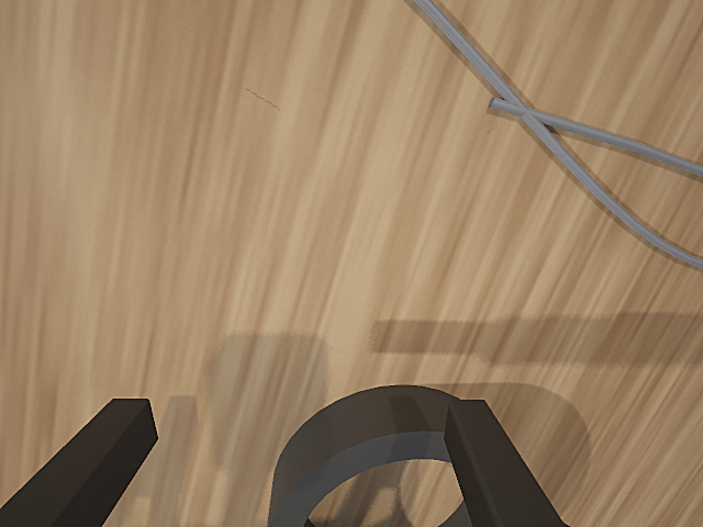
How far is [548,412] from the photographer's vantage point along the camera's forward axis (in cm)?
14.2

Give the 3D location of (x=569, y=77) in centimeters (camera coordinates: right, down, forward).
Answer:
(6.9, -5.9, 10.5)

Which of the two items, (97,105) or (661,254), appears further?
(661,254)

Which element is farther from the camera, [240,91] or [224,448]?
[224,448]

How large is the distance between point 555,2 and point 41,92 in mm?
149

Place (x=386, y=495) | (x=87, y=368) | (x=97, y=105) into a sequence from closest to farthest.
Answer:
(x=97, y=105) → (x=87, y=368) → (x=386, y=495)

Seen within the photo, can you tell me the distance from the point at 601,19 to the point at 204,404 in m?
0.18

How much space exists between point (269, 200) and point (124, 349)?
0.07 m

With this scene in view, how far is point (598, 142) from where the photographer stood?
4.40 inches

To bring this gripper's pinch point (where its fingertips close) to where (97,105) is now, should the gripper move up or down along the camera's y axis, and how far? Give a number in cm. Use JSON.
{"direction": "up", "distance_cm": 8.1}

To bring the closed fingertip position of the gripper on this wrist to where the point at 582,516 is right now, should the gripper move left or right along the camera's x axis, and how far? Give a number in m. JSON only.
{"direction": "right", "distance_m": 0.126}

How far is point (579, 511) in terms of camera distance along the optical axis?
0.531ft

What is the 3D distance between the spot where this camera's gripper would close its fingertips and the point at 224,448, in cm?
7.1

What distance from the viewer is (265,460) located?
13.2cm

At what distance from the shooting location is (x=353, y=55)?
3.79 inches

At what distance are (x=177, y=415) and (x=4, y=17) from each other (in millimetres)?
127

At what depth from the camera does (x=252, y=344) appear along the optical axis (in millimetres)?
118

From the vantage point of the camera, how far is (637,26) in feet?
0.34

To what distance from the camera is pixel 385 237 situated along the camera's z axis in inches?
4.43

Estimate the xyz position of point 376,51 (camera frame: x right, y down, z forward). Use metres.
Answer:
(0.007, -0.062, 0.097)

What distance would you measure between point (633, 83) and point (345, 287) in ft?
0.38

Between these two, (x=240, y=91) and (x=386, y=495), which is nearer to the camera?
(x=240, y=91)

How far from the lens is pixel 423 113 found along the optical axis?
0.10 meters

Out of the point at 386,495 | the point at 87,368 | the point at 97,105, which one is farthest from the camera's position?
the point at 386,495

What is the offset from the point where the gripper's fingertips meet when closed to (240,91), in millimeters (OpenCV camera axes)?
(-20, -87, 17)

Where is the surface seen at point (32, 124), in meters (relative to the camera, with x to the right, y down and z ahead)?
(-0.089, -0.039, 0.092)

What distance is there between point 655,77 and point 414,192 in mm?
87
